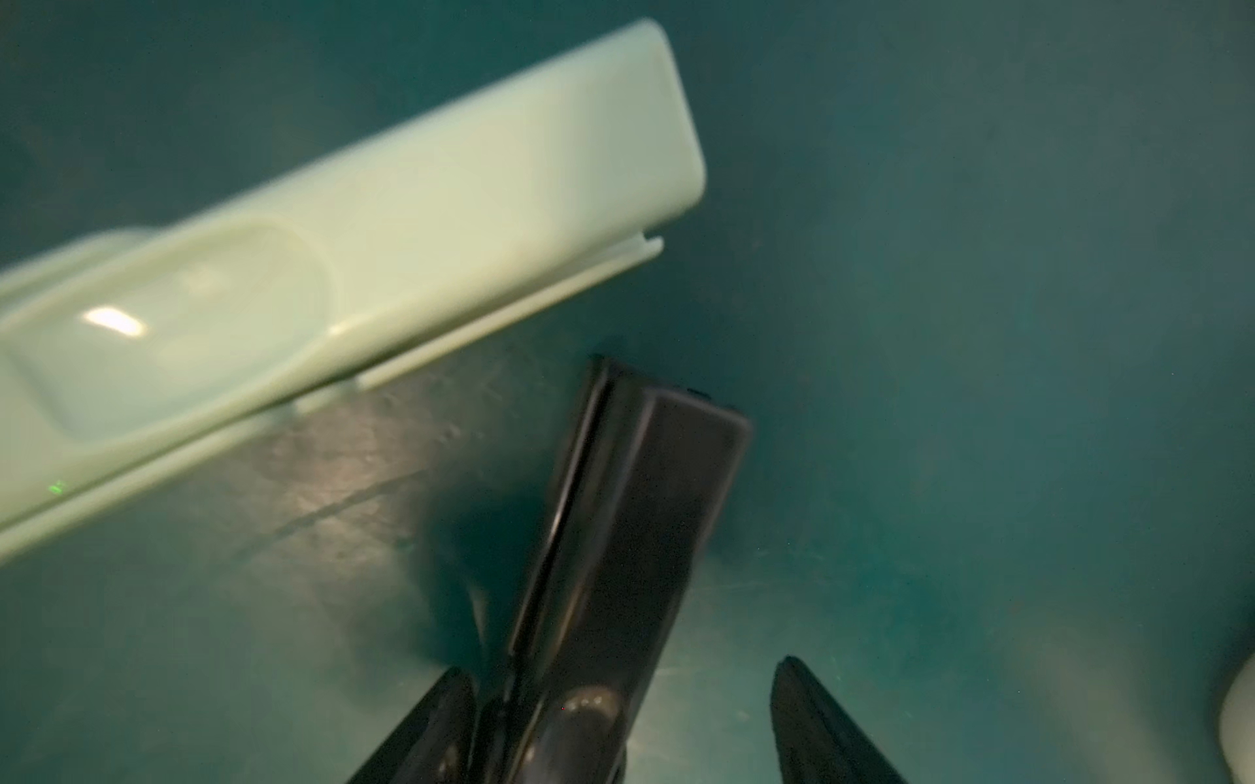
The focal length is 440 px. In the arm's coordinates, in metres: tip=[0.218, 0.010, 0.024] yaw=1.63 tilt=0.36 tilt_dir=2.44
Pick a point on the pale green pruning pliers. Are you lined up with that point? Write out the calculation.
Pale green pruning pliers: pixel (382, 270)
Where the gripper would land: (622, 654)
Offset right in the image ≈ -0.034 m
Offset up in the image ≈ 0.073 m
Image right, in the arm's axes = (cos(yaw), sin(yaw)) = (cos(1.63), sin(1.63)) = (-0.059, 0.998)
Image up, in the arm's axes = (-sin(yaw), cos(yaw)) = (-0.998, -0.059)
Move = offset right × image right + offset up × image up = -0.034 × (-0.059, 0.998) + 0.073 × (-0.998, -0.059) = (-0.071, -0.038) m
New position = tip + move = (0.218, 0.010) + (-0.071, -0.038) = (0.147, -0.028) m
Distance to move = √((-0.071)² + (-0.038)²) = 0.081 m
Lined up (within 0.02 m)? 0.081 ≥ 0.02, so no
